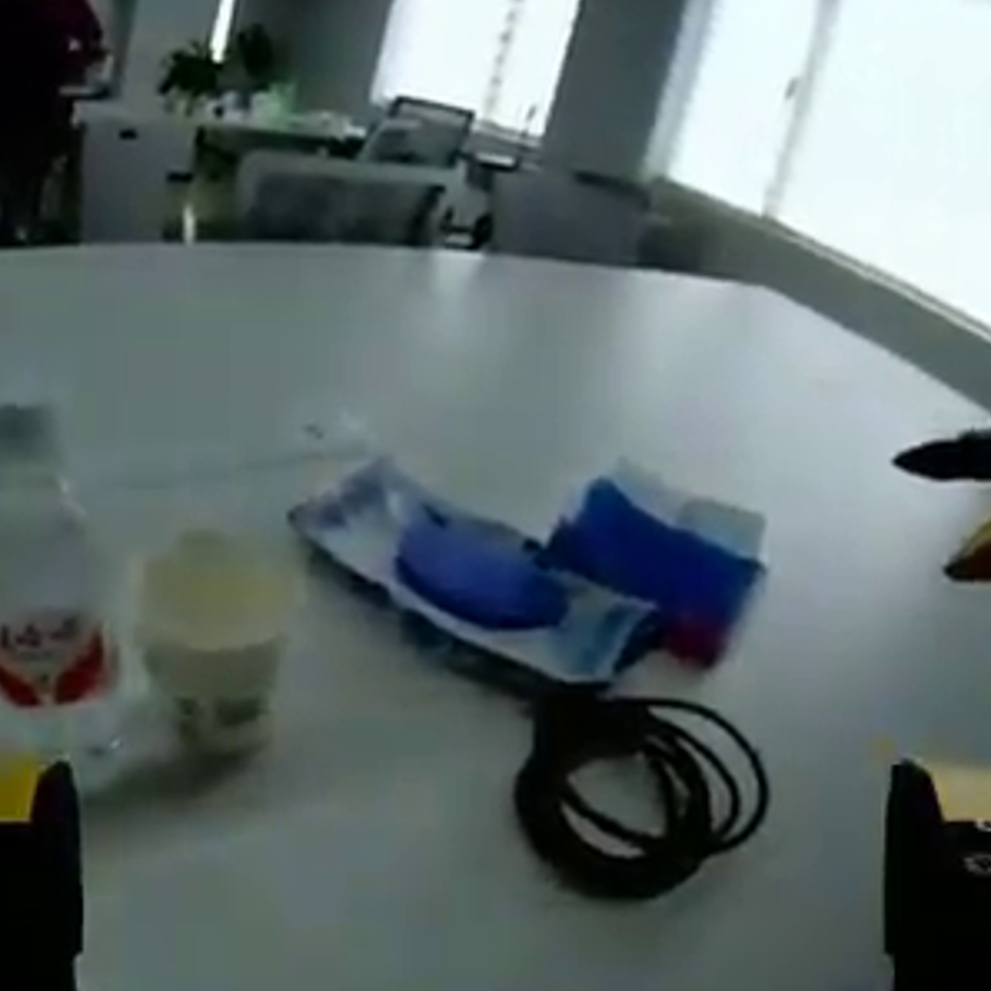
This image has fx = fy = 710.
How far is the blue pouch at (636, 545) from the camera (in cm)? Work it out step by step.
Physical size ≈ 13.7 cm
Endpoints: (565, 510), (747, 601)
Size in pixels = √((747 − 565)² + (601 − 510)²) = 203 px
Depth = focal length × physical size ÷ size in pixels = 710 × 13.7 ÷ 203 = 47.9 cm
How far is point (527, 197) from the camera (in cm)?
150.4
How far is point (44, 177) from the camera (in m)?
2.106
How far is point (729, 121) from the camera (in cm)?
278.2
